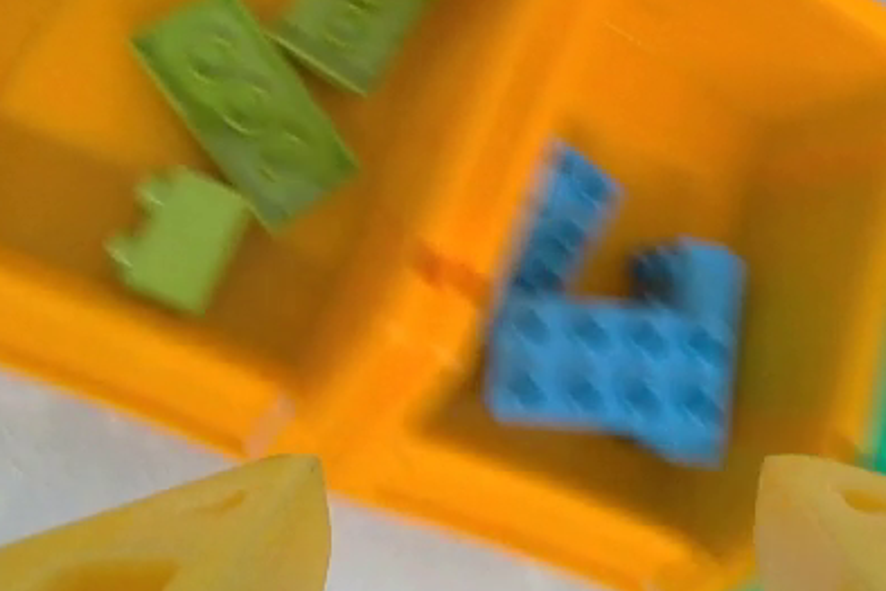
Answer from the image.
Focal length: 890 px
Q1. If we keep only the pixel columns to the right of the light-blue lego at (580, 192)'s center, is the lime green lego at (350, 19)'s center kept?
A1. No

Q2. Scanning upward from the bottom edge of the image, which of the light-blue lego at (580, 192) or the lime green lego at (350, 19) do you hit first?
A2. The light-blue lego

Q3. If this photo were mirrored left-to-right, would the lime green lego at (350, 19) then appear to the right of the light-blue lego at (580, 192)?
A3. Yes

